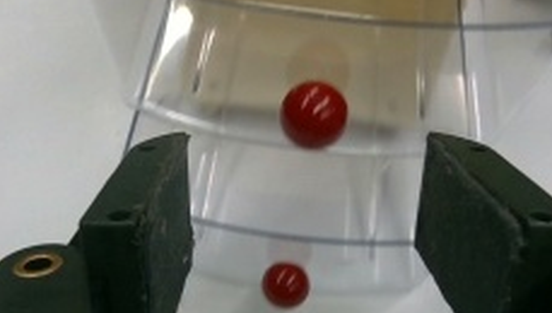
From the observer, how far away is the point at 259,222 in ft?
0.791

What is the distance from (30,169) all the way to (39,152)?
12mm

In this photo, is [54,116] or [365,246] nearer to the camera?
[365,246]

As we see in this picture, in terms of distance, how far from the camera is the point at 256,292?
21.6cm

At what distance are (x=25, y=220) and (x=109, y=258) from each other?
0.183 metres

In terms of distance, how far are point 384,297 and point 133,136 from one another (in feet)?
0.493

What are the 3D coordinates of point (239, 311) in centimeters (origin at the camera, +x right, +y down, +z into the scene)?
(-1.5, 6.3, 20.9)

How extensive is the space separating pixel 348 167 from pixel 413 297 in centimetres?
7.7

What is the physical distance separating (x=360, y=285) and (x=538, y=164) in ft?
0.429

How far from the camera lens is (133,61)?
309 mm

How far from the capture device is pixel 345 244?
0.235 m

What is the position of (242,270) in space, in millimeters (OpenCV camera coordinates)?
(-14, 49, 222)

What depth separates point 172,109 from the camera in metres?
0.288

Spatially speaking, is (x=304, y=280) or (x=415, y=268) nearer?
(x=304, y=280)

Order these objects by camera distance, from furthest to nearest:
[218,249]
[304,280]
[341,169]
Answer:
[341,169] > [218,249] > [304,280]

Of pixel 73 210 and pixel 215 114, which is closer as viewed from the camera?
pixel 73 210

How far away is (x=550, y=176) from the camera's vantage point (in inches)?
10.86

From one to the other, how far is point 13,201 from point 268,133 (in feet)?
0.425

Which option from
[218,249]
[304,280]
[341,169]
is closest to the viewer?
[304,280]

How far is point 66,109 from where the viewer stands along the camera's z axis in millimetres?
287

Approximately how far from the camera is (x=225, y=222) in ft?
0.788

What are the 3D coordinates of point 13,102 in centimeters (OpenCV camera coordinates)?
(-14.5, -3.0, 28.8)

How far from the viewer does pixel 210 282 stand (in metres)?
0.217
